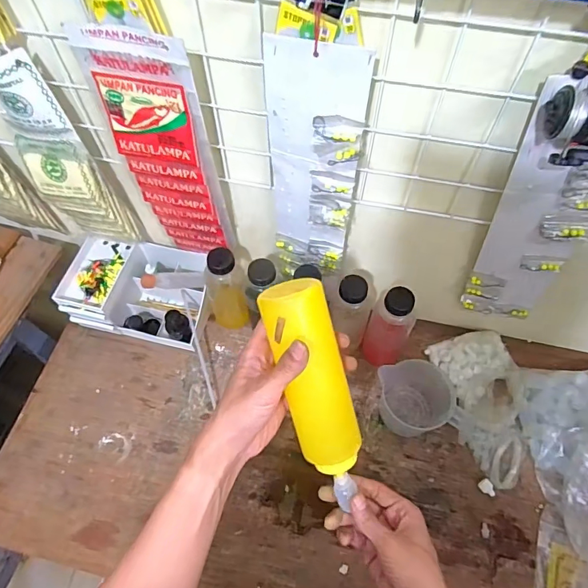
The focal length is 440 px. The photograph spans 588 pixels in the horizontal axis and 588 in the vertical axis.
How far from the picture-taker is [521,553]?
24.64 inches

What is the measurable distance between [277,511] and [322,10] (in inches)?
24.89

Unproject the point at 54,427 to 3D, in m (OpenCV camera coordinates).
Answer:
(-0.391, 0.217, 0.716)

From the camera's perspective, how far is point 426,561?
0.412 m

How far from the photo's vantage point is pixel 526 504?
65.1 centimetres

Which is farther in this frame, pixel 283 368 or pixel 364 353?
pixel 364 353

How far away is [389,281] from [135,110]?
1.456 feet

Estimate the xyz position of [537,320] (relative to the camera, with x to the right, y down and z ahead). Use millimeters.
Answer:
(388, 41, 701)

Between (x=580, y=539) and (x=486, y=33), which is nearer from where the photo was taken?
(x=486, y=33)

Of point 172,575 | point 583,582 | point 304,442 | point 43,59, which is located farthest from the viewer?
point 583,582

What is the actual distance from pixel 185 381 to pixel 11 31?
20.69 inches

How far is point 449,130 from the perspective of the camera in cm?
45.5

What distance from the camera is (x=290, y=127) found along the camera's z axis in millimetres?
456

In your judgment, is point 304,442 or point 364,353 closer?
point 304,442

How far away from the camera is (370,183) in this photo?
0.539m

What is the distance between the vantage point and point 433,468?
68.2cm

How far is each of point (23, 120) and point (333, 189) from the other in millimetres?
375

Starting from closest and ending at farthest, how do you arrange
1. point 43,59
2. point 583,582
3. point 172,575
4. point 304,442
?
point 172,575 → point 304,442 → point 43,59 → point 583,582

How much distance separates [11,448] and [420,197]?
72.7 centimetres

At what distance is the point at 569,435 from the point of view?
646 mm

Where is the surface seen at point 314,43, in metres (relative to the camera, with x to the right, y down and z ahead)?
(0.017, -0.215, 0.378)

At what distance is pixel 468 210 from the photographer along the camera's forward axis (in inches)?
21.45

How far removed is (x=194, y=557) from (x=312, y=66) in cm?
43.5
